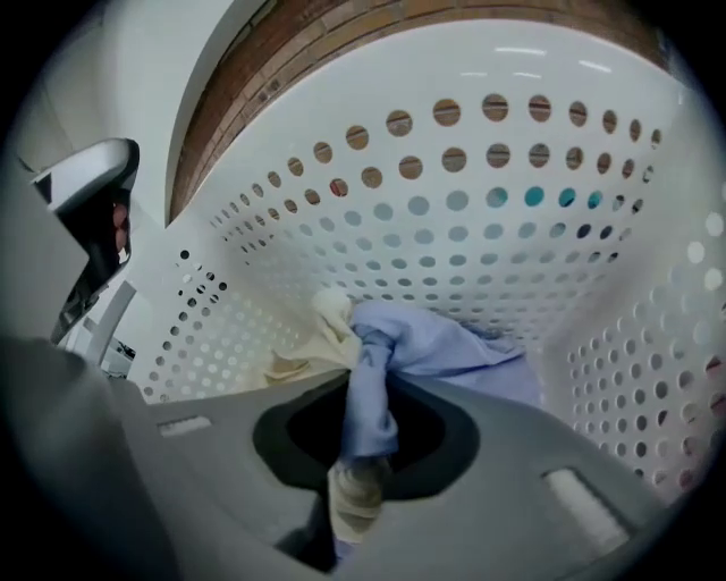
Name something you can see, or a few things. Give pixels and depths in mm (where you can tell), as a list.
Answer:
- white perforated laundry basket [477, 205]: 71 mm
- cream garment [323, 330]
- lavender garment [425, 346]

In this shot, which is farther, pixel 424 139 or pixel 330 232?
pixel 330 232

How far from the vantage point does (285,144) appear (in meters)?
0.061

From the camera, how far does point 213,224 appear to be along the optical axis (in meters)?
0.118

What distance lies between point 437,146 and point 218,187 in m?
0.139

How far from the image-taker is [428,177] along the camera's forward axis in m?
0.072

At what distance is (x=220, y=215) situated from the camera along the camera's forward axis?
0.107 meters

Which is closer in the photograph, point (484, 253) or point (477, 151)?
point (477, 151)

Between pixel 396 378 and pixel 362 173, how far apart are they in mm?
113

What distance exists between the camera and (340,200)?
7.8 centimetres

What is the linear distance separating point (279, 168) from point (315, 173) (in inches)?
1.31

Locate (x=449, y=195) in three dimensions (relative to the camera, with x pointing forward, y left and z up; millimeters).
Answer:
(75, -41, 45)

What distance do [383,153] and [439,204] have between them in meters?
0.037

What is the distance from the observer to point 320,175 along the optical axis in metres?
0.071

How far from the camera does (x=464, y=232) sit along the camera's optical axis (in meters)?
0.084

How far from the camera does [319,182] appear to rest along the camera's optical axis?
0.081m

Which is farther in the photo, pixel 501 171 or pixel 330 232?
pixel 330 232

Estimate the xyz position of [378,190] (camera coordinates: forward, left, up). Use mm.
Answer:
(75, -5, 45)
